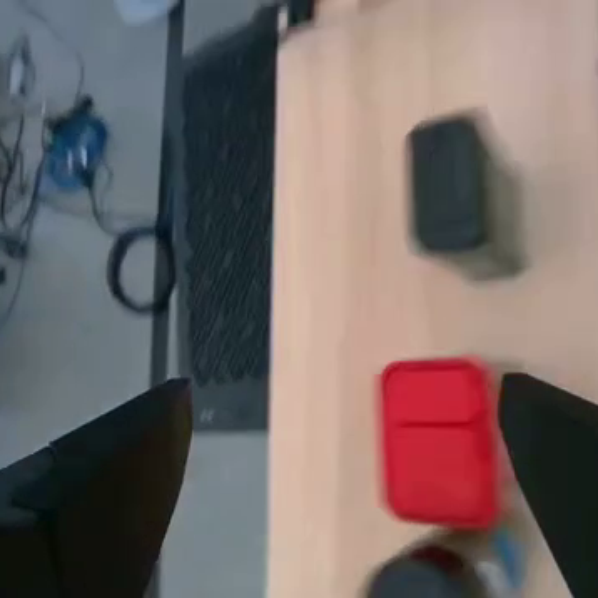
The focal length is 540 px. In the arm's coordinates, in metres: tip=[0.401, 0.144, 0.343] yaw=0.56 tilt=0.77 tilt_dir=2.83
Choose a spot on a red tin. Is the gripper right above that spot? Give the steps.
Red tin: at (438, 438)
Where the gripper would land: (533, 412)
Gap right in the picture ≈ -0.022 m
Gap up in the picture ≈ -0.011 m
Picture right, in the arm's axes = (cos(yaw), sin(yaw)) = (cos(0.56), sin(0.56)) = (0.847, 0.531)
Picture up, in the arm's axes = (-sin(yaw), cos(yaw)) = (-0.531, 0.847)
Move = gap right × picture right + gap up × picture up = -0.022 × (0.847, 0.531) + (-0.011) × (-0.531, 0.847) = (-0.013, -0.021) m
Goal = tip + move = (0.401, 0.144) + (-0.013, -0.021) = (0.388, 0.123) m
Length of the move = √((-0.013)² + (-0.021)²) = 0.025 m
Lined up (within 0.02 m)? 0.025 ≥ 0.02, so no
